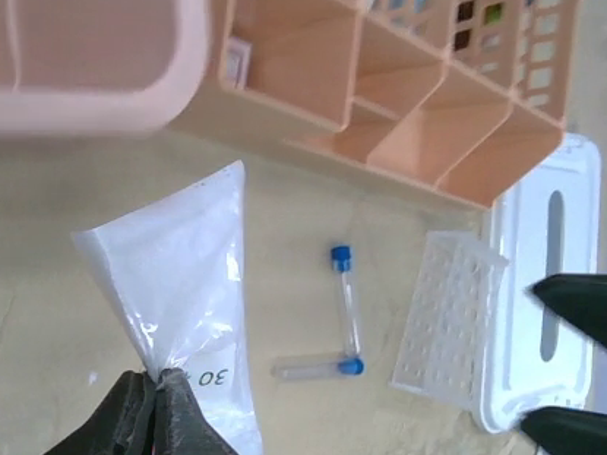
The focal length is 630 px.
- range to pixel (0, 350): 28.0 cm
- pixel (15, 108) distance from viewpoint: 14.4 cm
- 3D dist pixel (88, 411) to pixel (530, 78): 41.3 cm
- 3D distance between pixel (448, 347) and pixel (366, 283): 13.3 cm
- proximity winner pixel (88, 411) vs pixel (448, 347): pixel (88, 411)
- pixel (530, 78) camera distance: 52.9 cm
- viewer distance to pixel (129, 305): 14.1 cm
- depth to pixel (366, 283): 48.9 cm
